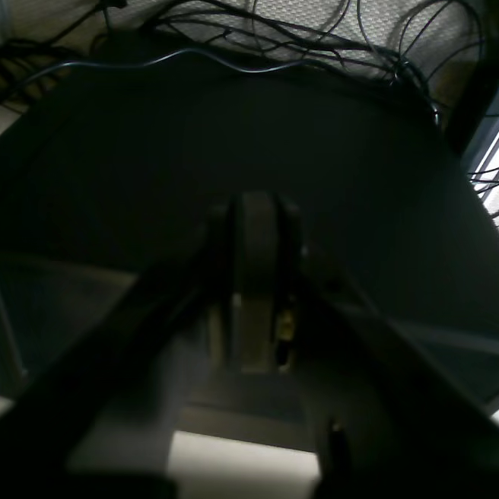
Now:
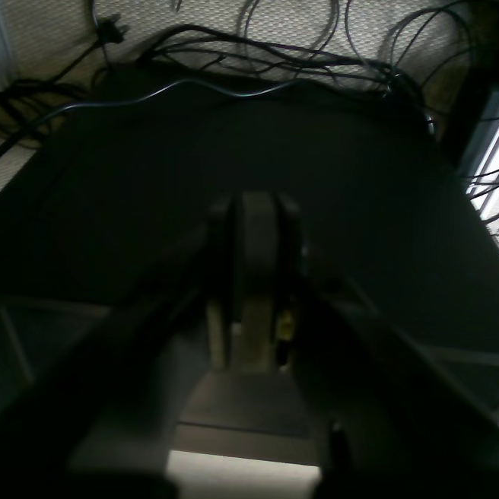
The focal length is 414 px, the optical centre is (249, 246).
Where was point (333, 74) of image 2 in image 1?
[341, 59]
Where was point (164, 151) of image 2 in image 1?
[165, 119]
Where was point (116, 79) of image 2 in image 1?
[117, 45]
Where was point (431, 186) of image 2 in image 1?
[435, 175]
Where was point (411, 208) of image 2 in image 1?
[416, 194]
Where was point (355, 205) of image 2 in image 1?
[359, 186]
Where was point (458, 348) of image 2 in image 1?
[460, 333]
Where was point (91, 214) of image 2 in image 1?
[86, 175]
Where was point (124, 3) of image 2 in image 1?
out of view
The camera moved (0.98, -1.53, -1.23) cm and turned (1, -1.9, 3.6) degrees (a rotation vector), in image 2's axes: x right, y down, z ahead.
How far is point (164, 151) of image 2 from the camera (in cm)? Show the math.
In image 1: (165, 119)
Lens distortion: small
Corrected for the turn = (165, 119) rotated by (-1, 1.9, -3.6) degrees = (172, 133)
Disparity in y = 133 - 151 = -18 px
Pixels from centre = 133 - 246 = -113 px
Depth = (focal length × move down - pixels from centre × move ahead) / disparity = (414 × (-1.53) - (-113) × (-1.23)) / (-18) = (-633.42 - 138.99) / (-18) = -772.41 / (-18) = 42.9 cm
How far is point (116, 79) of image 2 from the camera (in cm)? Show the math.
In image 1: (117, 45)
Lens distortion: small
Corrected for the turn = (117, 45) rotated by (-1, 1.9, -3.6) degrees = (121, 64)
Disparity in y = 64 - 79 = -15 px
Pixels from centre = 64 - 246 = -182 px
Depth = (focal length × move down - pixels from centre × move ahead) / disparity = (414 × (-1.53) - (-182) × (-1.23)) / (-15) = (-633.42 - 223.86) / (-15) = -857.28 / (-15) = 57.2 cm
